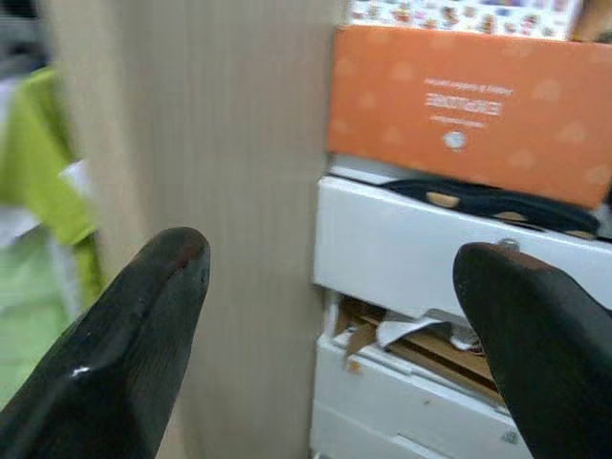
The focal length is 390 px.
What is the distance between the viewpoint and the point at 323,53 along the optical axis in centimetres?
39.5

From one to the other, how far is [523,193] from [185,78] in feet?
1.098

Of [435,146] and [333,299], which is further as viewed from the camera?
[333,299]

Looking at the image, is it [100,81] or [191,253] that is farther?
[100,81]

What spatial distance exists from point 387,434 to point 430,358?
0.576 ft

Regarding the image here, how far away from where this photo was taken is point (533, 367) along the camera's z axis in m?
0.071

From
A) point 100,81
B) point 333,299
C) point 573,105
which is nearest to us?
point 100,81

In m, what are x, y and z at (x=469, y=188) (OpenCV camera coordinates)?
(0.172, -0.043, 0.415)

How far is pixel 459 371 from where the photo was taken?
0.536 meters

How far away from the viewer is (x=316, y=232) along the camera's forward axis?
51.0 cm

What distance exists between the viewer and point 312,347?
1.991ft

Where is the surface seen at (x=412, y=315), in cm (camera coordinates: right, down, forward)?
(13.1, 10.8, 49.1)

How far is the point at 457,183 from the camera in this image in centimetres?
42.3

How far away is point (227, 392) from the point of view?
38.0 cm

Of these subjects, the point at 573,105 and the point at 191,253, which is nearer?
the point at 191,253

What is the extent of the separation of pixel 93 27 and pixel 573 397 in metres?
0.238

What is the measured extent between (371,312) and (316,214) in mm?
197

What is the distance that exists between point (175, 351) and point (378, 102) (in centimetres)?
39.1

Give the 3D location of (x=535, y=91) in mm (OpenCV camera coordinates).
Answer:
(203, -123, 347)

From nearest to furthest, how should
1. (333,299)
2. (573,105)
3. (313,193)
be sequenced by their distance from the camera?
(573,105)
(313,193)
(333,299)

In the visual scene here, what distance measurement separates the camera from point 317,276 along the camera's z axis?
21.27 inches

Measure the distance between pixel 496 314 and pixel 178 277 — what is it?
67mm

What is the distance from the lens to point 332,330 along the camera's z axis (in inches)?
24.01
